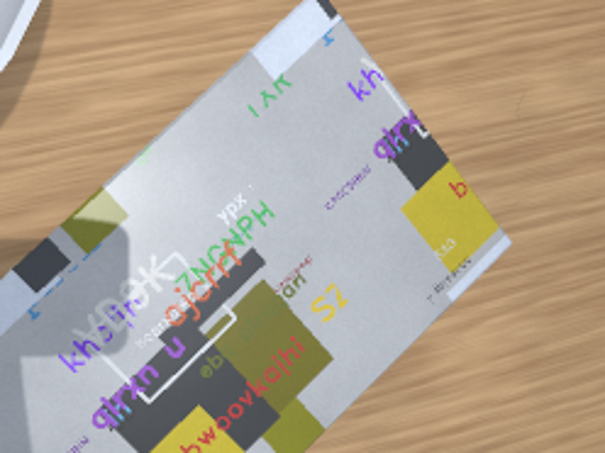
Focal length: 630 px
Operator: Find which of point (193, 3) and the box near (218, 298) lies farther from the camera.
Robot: Point (193, 3).
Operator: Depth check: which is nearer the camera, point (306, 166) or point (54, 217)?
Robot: Point (306, 166).
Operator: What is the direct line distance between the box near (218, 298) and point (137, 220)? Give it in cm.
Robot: 2.6 cm.
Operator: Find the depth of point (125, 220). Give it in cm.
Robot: 13.7 cm.
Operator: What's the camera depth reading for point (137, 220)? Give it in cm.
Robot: 13.8 cm.
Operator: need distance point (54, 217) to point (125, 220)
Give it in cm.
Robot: 7.7 cm.
